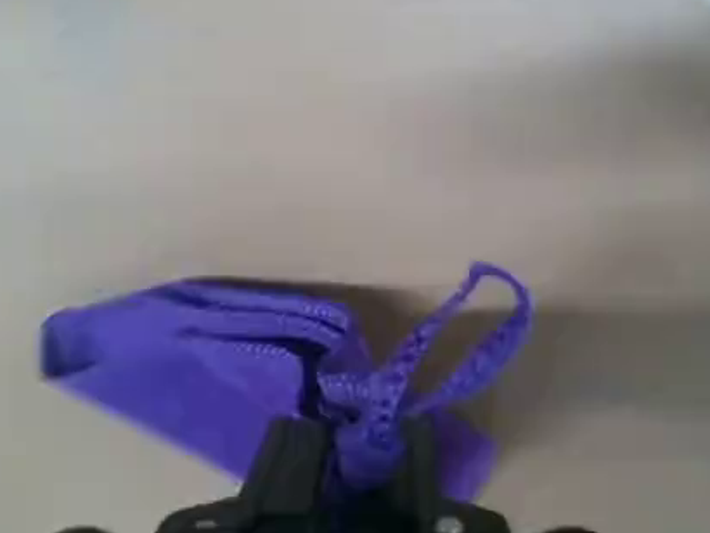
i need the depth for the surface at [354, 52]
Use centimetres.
21.0 centimetres.
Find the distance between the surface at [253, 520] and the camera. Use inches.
4.2 inches.
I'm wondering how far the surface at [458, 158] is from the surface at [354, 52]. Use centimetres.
4.7 centimetres.
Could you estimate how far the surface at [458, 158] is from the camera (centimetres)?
20.8 centimetres.
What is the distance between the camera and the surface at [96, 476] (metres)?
0.353 metres.
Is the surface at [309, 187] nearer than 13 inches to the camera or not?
Yes.
